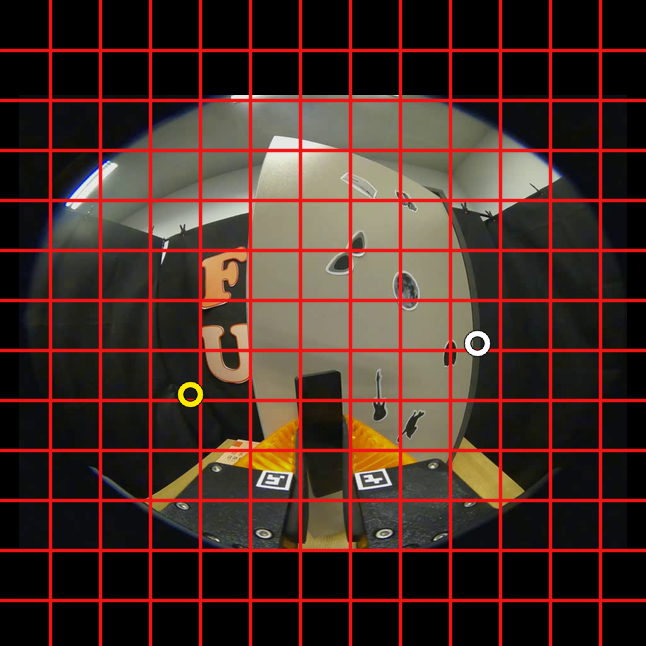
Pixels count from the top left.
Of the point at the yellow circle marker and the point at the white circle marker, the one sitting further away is the point at the yellow circle marker.
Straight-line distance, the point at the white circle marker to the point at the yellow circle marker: 41.2 inches.
